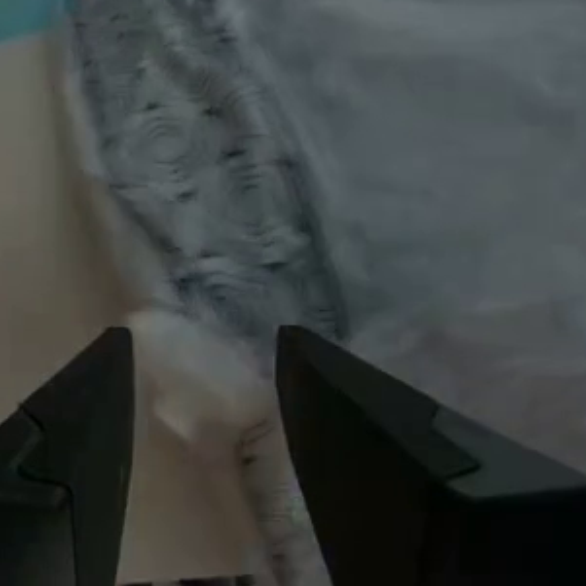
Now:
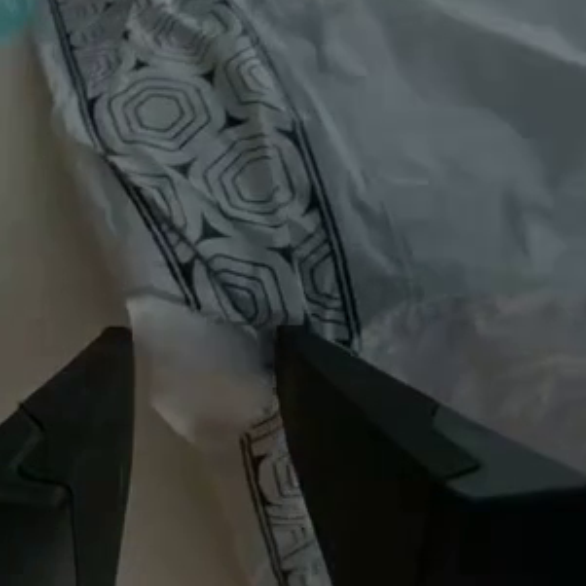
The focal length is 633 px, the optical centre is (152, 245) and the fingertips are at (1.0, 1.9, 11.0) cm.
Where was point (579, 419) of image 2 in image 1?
[548, 412]
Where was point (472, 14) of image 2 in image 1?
[459, 50]
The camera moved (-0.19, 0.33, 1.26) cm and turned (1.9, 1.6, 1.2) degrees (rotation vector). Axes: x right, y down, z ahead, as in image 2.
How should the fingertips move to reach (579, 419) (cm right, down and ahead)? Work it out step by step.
Match in image 1: (548, 412)
Lens distortion: small
Corrected for the turn = (548, 412) rotated by (-1.9, -1.6, -1.2) degrees = (531, 423)
Shift in x = 531 - 579 = -48 px
Pixels from centre = 531 - 152 = 379 px
Depth = (focal length × move right - pixels from centre × move ahead) / shift = (633 × (-0.19) - 379 × 1.26) / (-48) = (-120.27 - 477.54) / (-48) = -597.81 / (-48) = 12.5 cm
Right of the camera ≈ 8.6 cm
Down from the camera ≈ 3.5 cm
Offset = (right, down, depth) - fingertips = (8.6, 3.5, 12.5) - (1.0, 1.9, 11.0) = (7.6, 1.6, 1.5) cm
Is that point where the fingertips would close? no
